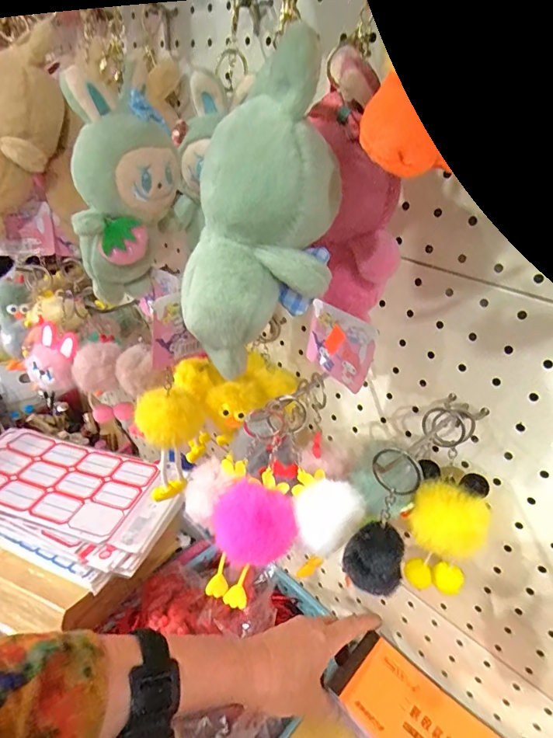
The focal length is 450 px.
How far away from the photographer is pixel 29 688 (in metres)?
0.275

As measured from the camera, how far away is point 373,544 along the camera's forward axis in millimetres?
278

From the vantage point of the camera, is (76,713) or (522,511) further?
(522,511)

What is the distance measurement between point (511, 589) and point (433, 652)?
12.7cm

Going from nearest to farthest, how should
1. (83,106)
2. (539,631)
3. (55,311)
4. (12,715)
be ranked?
(12,715) → (83,106) → (539,631) → (55,311)

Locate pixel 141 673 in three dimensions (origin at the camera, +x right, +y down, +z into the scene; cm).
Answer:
(-9.6, 21.8, 32.3)

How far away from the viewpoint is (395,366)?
14.57 inches

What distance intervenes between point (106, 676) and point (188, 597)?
0.626 feet

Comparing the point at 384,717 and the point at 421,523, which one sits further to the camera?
the point at 384,717

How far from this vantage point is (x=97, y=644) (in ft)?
1.062

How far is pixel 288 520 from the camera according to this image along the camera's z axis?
31.8 centimetres

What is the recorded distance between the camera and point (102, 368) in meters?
0.475

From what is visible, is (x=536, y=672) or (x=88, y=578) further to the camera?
(x=88, y=578)

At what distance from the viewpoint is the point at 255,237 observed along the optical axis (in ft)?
0.719

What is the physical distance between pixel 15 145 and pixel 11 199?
6.2cm

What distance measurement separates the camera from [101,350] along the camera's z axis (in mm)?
481

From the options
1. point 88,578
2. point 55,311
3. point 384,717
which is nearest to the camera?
point 384,717

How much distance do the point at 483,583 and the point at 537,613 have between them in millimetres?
40

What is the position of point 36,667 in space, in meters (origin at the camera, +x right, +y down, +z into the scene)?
(-0.151, 0.188, 0.285)

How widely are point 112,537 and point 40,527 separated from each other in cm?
8.0

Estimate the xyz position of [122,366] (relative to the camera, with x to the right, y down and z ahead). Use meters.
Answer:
(-0.155, -0.003, 0.456)

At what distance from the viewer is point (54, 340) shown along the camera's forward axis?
47.8 cm
